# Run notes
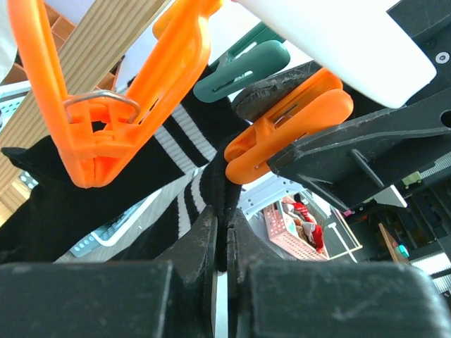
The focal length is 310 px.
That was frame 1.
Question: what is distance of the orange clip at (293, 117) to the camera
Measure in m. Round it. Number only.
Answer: 0.11

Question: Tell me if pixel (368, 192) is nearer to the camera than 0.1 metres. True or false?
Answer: false

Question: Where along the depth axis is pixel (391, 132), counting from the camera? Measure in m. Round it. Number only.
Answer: 0.11

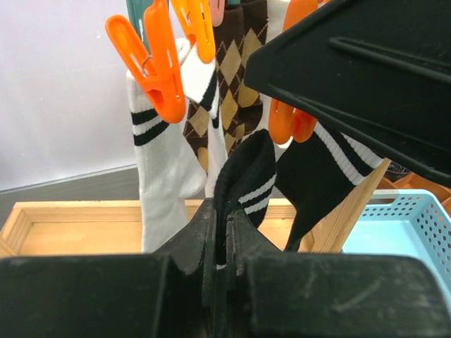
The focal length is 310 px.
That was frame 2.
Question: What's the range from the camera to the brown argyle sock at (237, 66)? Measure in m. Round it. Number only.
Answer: 0.35

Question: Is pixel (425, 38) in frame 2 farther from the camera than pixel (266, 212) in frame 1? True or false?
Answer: false

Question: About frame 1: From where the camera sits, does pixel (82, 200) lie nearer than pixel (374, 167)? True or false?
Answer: false

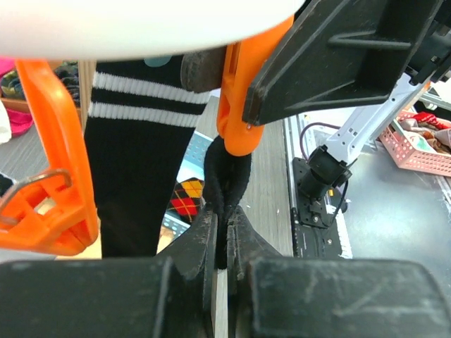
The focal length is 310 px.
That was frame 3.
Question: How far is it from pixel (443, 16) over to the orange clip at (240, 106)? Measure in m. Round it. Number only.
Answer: 0.22

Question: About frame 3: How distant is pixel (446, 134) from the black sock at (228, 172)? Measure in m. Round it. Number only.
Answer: 1.00

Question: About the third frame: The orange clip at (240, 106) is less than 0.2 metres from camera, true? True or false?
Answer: true

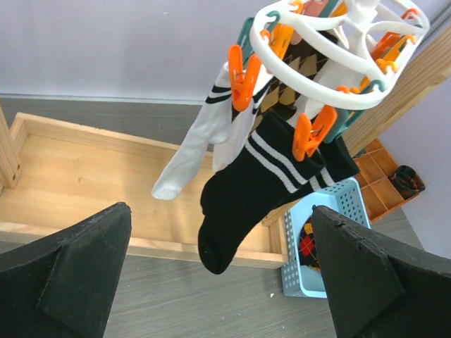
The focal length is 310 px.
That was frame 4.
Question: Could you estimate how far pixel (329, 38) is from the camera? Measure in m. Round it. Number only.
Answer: 0.28

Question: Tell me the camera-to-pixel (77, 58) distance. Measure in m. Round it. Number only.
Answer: 0.65

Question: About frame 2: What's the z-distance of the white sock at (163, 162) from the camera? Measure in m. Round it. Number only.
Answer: 0.24

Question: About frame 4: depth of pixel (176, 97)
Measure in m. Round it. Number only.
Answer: 0.82

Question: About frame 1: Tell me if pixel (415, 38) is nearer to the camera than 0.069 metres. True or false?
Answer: false

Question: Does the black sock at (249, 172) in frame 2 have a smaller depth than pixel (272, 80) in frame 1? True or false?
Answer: false

